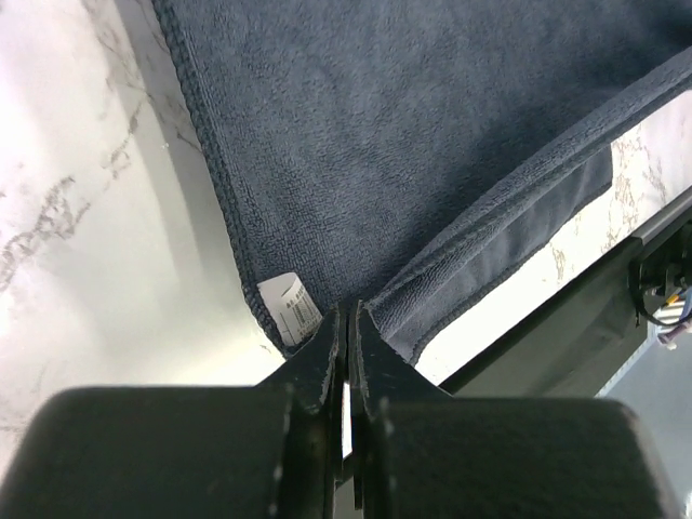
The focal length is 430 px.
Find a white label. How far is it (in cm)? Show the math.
Location: (289, 303)
Opposite edges: (272, 316), (310, 298)
Size in the image = √((310 - 272)² + (316 - 298)²) = 42 px
Physical size ≈ 1.6 cm
Distance = focal length × physical size / size in the image = 430 × 1.6 / 42 = 16.4 cm
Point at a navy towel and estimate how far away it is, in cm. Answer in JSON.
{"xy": [400, 146], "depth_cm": 19.4}
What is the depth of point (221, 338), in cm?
16.5
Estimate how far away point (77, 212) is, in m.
0.130
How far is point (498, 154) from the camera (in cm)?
22.6
